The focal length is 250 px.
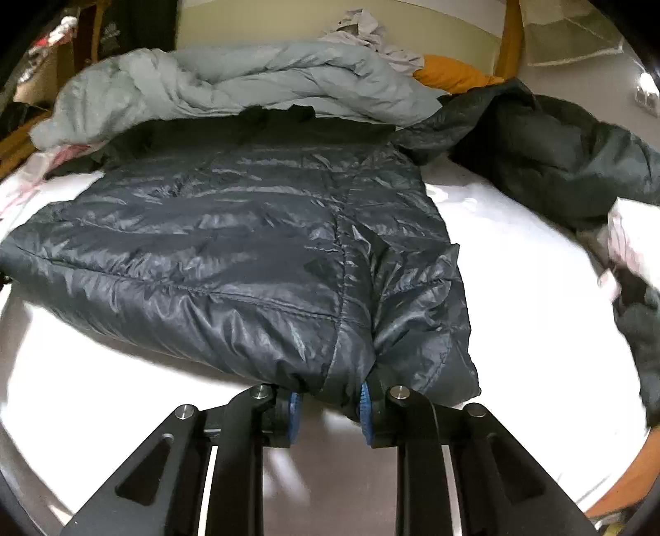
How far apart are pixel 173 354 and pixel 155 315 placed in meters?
0.025

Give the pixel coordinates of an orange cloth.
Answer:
(450, 74)

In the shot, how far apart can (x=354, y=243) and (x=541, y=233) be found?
30.6 centimetres

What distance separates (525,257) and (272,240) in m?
0.263

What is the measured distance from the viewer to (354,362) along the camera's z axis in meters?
0.109

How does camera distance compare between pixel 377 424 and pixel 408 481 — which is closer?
pixel 408 481

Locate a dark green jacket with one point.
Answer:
(557,153)

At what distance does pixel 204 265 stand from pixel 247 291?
0.129ft

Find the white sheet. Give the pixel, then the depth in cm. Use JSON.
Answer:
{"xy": [516, 297], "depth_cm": 17.9}

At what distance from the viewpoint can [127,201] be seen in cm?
22.2

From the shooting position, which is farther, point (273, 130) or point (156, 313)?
point (273, 130)

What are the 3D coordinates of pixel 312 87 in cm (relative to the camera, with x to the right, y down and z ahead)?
(-4.8, -55.0, 57.7)

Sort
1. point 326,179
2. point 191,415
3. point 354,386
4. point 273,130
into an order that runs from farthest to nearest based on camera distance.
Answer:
point 273,130
point 326,179
point 354,386
point 191,415

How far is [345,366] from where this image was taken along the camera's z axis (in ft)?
0.355

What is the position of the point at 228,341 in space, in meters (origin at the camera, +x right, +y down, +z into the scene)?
(-0.049, 0.030, 0.113)

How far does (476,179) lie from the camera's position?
37.5 centimetres

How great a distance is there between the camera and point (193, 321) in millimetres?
116

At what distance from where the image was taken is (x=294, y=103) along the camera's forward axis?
1.941 feet

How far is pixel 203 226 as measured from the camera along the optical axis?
7.25 inches

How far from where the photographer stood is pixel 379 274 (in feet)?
0.544
